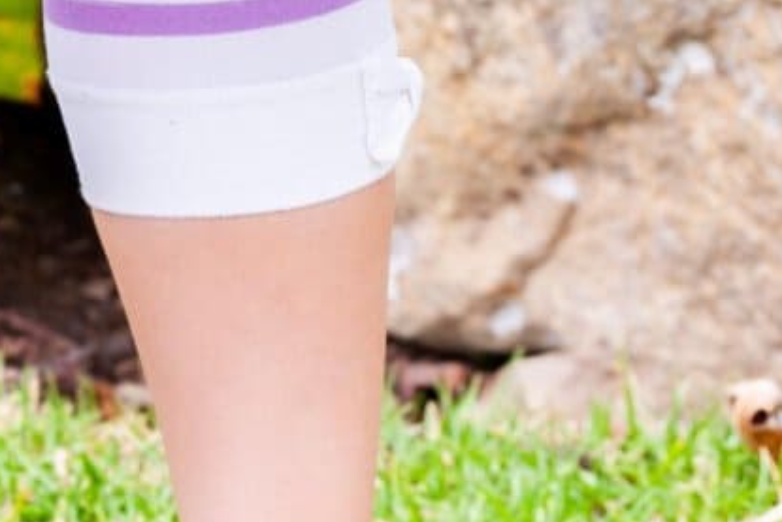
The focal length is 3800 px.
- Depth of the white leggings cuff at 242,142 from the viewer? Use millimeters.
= 834
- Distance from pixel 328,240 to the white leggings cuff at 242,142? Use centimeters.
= 3.0
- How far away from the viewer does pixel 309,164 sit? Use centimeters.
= 83.8
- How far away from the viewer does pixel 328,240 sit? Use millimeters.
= 843
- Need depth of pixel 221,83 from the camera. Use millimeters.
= 833
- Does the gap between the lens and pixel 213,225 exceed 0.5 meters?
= yes
